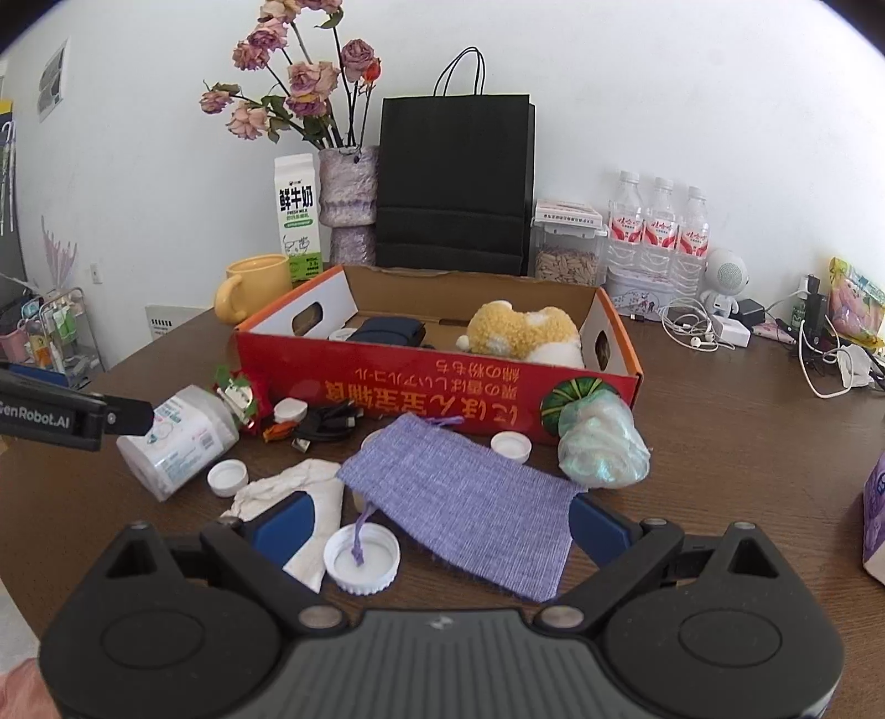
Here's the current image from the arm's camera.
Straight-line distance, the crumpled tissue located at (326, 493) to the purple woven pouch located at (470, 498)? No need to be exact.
9cm

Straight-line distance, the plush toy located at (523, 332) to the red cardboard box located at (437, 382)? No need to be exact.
10cm

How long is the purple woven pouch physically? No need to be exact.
14cm

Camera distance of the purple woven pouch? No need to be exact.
25cm

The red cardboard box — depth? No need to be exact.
30cm

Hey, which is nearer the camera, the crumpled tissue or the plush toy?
the crumpled tissue

